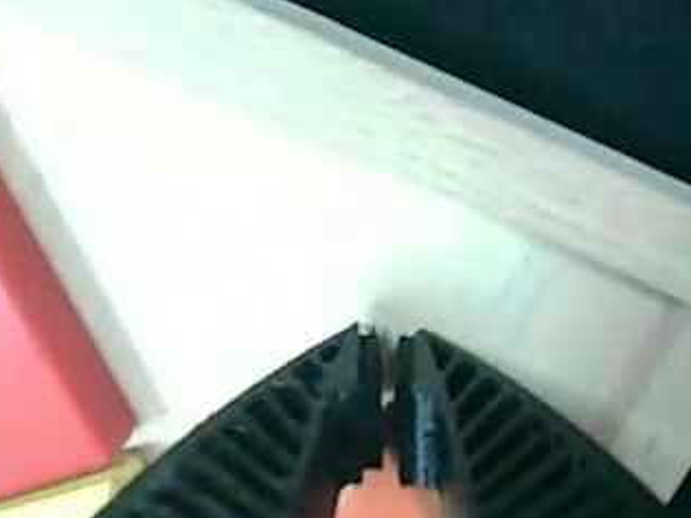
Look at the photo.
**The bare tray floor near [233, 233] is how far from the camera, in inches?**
4.8 inches.

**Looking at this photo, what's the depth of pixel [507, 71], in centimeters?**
10.9 centimeters.

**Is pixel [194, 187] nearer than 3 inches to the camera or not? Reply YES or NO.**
NO.

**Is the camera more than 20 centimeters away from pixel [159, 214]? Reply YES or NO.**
NO.

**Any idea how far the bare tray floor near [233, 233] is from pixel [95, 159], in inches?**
0.7 inches.

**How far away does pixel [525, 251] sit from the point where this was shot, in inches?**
4.6 inches.

